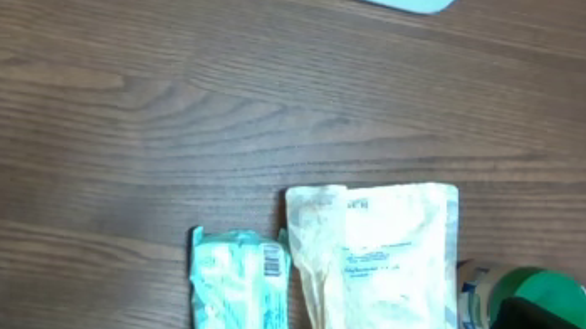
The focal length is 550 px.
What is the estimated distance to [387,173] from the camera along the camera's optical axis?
47.1 cm

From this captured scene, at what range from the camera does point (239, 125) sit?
43.8cm

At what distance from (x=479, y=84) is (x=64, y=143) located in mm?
358

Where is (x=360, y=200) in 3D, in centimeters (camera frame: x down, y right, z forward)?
(2.8, 5.1, 44.4)

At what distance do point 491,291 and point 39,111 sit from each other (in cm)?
36.5

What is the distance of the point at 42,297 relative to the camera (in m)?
0.39

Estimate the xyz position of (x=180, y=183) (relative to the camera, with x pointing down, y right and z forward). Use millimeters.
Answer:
(15, -88, 420)

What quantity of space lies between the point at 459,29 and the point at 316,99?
152 millimetres

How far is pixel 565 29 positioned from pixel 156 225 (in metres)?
0.42

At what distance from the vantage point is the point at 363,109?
46.9 cm

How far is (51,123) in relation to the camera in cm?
39.6

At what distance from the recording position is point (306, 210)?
421 millimetres

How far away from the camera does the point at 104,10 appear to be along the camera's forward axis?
1.357 ft

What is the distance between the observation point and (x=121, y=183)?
0.41 metres

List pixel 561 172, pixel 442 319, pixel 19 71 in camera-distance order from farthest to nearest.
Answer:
pixel 561 172
pixel 442 319
pixel 19 71

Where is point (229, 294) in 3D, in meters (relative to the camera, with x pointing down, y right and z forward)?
(0.095, -0.048, 0.403)

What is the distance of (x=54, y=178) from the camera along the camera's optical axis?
0.39 m

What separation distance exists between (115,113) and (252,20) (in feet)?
0.45

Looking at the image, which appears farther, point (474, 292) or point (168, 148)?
point (474, 292)

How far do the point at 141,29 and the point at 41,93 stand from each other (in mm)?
93

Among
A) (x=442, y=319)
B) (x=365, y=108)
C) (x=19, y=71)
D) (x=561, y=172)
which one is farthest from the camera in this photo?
(x=561, y=172)

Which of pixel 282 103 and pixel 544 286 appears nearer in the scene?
pixel 544 286

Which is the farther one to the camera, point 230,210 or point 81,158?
point 230,210
